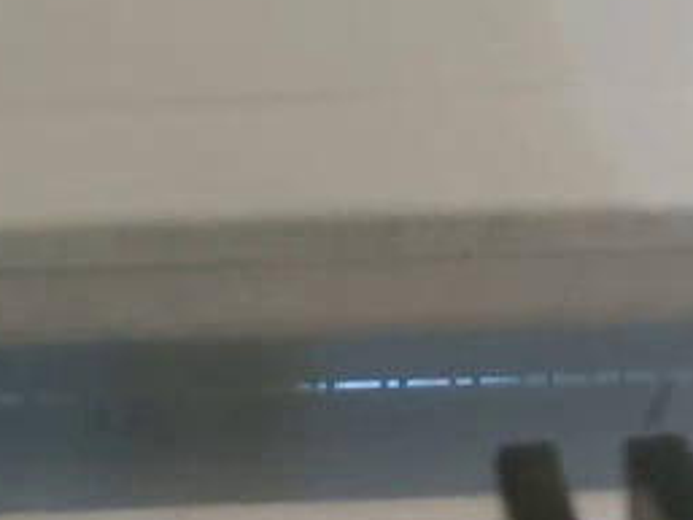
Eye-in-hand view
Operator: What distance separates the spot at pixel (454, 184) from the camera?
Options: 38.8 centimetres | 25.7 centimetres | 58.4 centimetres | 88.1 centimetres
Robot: 25.7 centimetres
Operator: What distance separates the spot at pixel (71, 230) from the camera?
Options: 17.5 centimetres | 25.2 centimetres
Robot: 25.2 centimetres
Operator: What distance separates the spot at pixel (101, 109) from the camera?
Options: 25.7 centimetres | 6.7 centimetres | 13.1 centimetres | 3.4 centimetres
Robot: 25.7 centimetres
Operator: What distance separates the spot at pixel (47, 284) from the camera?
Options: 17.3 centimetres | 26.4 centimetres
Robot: 26.4 centimetres
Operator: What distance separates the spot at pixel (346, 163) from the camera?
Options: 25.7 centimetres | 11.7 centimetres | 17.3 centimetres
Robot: 25.7 centimetres
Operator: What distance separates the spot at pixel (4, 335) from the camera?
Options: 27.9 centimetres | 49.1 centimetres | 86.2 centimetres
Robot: 27.9 centimetres
